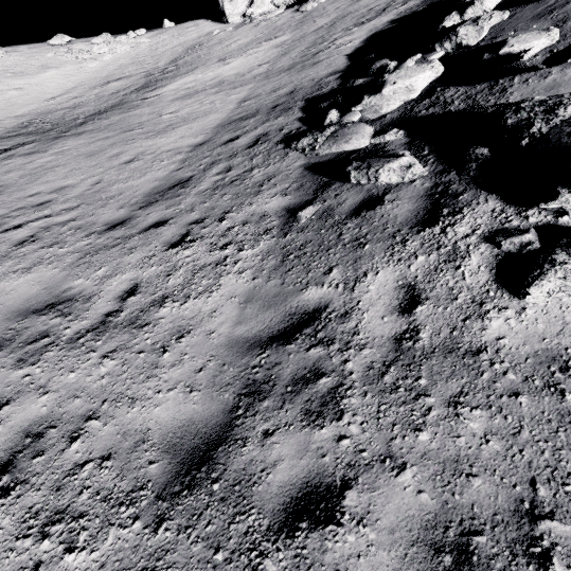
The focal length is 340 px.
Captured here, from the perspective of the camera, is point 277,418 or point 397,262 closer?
point 277,418

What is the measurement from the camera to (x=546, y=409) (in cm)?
285

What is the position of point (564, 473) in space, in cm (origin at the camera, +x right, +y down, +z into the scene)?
(201, 136, 249)

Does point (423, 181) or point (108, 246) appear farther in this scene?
point (108, 246)

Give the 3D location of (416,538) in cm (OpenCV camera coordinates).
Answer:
(92, 178, 238)

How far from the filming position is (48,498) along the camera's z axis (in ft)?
10.2

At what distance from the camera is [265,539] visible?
2562 mm

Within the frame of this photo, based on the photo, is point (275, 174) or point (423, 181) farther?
point (275, 174)

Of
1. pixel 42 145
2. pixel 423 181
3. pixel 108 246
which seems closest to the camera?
pixel 423 181

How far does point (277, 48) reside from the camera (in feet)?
55.0

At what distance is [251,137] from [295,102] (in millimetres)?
2370

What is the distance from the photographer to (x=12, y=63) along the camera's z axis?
987 inches

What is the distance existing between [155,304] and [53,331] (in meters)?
1.57

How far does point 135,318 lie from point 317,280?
271 cm

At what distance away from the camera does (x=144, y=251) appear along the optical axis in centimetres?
606

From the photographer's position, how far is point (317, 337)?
3.99 metres

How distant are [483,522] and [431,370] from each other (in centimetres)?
128

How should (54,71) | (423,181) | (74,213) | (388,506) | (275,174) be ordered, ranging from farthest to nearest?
(54,71)
(74,213)
(275,174)
(423,181)
(388,506)

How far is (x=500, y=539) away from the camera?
7.48 ft

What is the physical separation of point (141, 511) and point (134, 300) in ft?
10.0

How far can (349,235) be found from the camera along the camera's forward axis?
4.97 m

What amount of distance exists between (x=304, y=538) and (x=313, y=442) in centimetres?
74

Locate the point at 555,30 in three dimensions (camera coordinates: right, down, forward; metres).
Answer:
(4.95, -4.68, 6.51)
